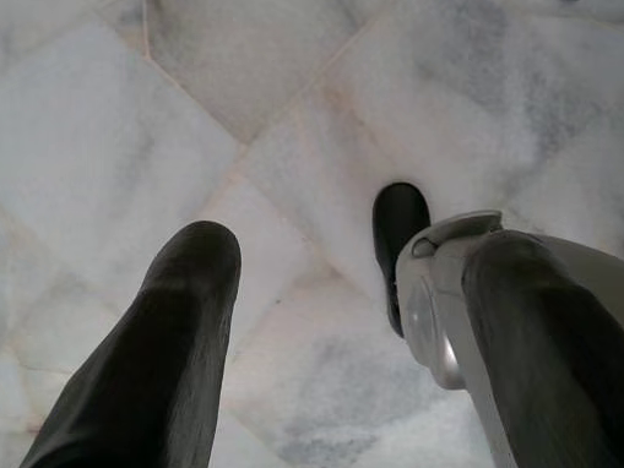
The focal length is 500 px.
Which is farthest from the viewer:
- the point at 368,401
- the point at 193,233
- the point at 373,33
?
the point at 368,401

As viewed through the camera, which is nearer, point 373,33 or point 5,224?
point 373,33

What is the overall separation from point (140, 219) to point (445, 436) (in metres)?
0.488

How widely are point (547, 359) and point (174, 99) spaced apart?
0.619m

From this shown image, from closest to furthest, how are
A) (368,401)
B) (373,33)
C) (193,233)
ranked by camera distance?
(193,233) < (373,33) < (368,401)

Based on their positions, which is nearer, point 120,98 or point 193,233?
point 193,233

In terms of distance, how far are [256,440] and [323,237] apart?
0.294m

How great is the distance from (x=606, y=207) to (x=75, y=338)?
70.7 centimetres

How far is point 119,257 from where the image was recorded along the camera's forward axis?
65.7 centimetres

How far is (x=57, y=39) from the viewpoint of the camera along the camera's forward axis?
0.628 metres

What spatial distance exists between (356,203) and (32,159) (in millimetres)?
426

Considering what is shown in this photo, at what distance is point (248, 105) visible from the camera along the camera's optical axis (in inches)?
24.21

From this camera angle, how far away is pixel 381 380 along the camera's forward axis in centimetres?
64.4

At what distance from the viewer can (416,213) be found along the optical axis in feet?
1.957

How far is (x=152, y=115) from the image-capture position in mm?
628

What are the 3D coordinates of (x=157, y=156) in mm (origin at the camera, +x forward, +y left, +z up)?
(634, 196, 99)

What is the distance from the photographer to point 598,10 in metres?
0.566

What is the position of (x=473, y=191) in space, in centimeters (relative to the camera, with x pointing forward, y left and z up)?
(60.7, -19.8, 5.2)

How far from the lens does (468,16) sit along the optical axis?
0.580 m

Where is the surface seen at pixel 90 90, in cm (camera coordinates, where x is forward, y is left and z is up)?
(63.2, 28.1, 18.2)

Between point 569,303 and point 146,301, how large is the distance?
62 mm

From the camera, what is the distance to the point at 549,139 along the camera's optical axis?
0.591 meters

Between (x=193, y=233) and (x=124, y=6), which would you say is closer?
(x=193, y=233)
